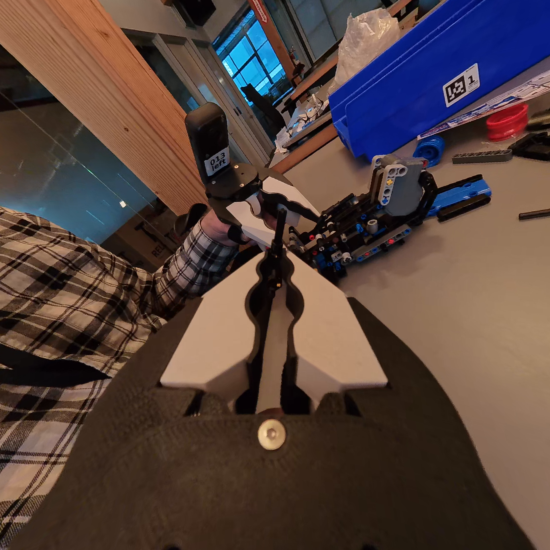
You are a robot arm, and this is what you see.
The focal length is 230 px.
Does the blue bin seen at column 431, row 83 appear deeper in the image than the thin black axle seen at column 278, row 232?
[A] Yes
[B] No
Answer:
[A]
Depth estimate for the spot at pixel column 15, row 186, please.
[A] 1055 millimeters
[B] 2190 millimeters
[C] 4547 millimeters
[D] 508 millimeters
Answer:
[B]
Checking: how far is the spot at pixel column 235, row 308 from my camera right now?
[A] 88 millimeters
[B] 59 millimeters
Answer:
[A]
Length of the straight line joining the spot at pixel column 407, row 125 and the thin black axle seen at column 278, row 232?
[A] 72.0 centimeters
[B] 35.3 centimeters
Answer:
[B]
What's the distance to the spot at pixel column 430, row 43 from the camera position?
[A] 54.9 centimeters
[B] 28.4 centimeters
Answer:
[B]
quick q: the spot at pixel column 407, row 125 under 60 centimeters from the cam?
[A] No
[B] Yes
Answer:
[B]
